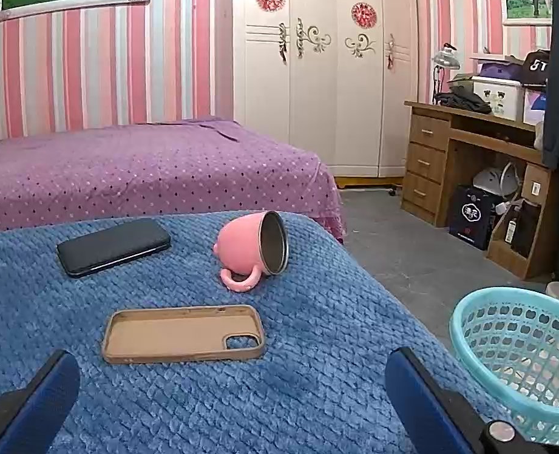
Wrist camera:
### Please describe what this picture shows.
The picture shows a bedroom viewed from behind two gripper fingers, with a few small items on a blue quilted surface, a bed with a purple spotted cover, a pale wardrobe and a wooden desk.

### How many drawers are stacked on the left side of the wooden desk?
Three drawers

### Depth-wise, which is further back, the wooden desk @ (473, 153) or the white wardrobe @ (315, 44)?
The white wardrobe.

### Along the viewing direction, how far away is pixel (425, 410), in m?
About 0.083 m.

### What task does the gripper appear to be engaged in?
Possibly picking up or tidying items

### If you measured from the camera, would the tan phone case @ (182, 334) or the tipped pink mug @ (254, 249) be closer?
The tan phone case.

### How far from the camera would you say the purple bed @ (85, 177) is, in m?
About 1.041 m.

